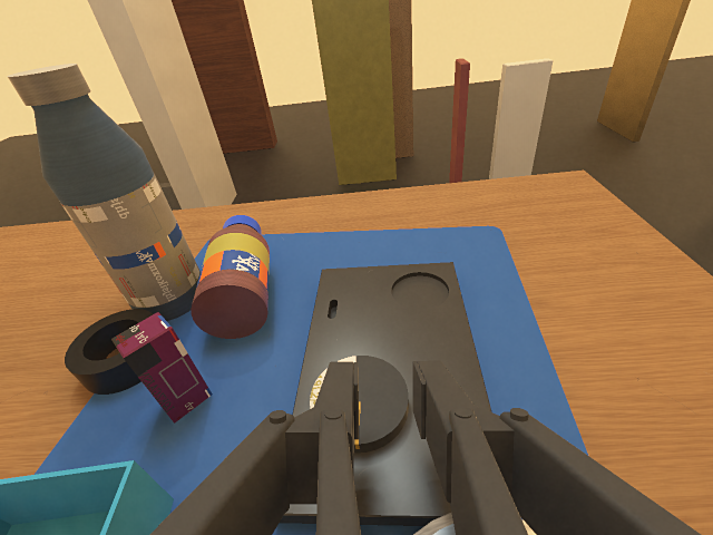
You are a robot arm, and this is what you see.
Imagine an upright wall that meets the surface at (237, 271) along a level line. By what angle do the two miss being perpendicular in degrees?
approx. 25°
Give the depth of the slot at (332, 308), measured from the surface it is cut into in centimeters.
approx. 0.7 cm
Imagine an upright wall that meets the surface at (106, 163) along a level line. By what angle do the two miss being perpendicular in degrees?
approx. 67°
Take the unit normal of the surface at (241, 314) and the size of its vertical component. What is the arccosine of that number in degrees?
approx. 90°
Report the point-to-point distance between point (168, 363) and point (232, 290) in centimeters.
approx. 5.2 cm
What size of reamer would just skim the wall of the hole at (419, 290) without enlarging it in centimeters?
approx. 3.7 cm
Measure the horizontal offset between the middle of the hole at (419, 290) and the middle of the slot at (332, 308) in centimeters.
approx. 5.8 cm
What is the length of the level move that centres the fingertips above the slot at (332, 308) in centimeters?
approx. 8.7 cm
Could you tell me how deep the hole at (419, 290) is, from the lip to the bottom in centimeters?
approx. 0.3 cm
